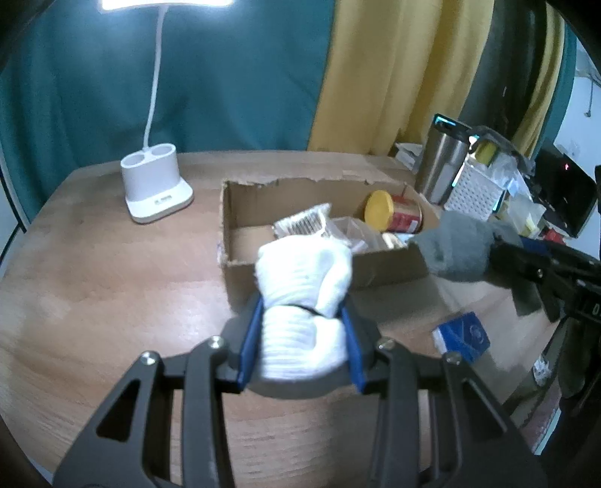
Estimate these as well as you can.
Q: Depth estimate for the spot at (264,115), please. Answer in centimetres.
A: 42 cm
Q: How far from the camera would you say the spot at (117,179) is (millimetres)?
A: 327 mm
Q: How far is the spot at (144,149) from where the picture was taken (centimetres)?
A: 26 cm
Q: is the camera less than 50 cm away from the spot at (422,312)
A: yes
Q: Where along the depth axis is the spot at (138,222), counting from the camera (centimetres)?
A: 26 cm
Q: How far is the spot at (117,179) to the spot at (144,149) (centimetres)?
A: 14 cm
